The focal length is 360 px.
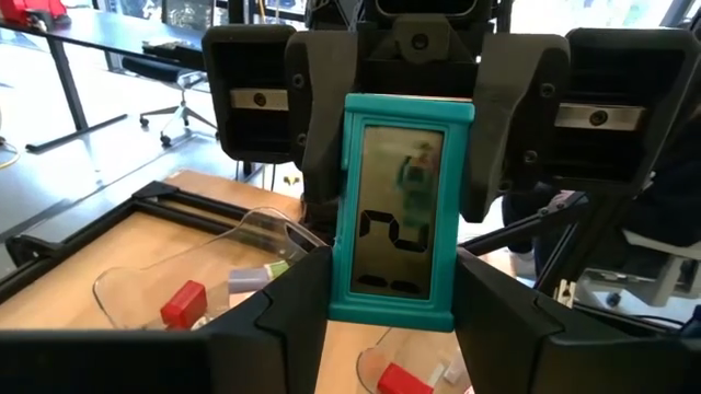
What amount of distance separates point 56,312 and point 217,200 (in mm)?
298

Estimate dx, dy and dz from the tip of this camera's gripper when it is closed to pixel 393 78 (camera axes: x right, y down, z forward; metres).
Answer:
(0.007, -0.072, 0.045)

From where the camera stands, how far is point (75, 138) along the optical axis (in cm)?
253.3

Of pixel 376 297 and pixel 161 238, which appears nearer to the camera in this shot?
pixel 376 297

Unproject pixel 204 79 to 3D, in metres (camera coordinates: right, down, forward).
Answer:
(-1.098, -0.891, 2.592)

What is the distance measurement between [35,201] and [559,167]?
2531mm

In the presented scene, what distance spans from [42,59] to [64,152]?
81.18 inches

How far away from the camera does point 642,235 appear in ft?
3.748

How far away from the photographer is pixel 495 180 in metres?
0.091

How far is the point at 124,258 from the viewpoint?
56.4 cm

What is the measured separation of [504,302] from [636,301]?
1725 millimetres

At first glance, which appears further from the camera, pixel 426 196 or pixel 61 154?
pixel 61 154

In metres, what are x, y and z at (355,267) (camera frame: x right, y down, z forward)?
(0.000, 0.019, 0.100)

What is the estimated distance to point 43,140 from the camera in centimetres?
240.4

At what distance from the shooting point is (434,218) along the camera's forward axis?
9.7 cm

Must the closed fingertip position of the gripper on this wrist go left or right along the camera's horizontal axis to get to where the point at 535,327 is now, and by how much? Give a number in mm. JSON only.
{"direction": "right", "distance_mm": 21}

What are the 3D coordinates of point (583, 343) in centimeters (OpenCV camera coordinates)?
(3.4, 2.1, 5.2)

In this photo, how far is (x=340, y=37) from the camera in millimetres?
135

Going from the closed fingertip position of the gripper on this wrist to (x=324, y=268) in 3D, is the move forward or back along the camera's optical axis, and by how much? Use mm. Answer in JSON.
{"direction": "back", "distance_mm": 19}

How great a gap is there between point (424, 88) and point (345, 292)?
9.8cm

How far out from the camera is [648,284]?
123.7 cm

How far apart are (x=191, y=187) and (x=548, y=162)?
721 millimetres

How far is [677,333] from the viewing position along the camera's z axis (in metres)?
0.561

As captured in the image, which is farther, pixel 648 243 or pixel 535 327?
pixel 648 243

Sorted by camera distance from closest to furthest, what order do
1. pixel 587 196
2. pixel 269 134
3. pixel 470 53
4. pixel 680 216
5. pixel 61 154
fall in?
pixel 470 53 → pixel 269 134 → pixel 587 196 → pixel 680 216 → pixel 61 154

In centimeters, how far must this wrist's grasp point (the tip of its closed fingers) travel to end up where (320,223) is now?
46.4

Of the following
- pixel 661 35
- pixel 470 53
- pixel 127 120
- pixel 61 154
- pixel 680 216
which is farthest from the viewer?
pixel 127 120
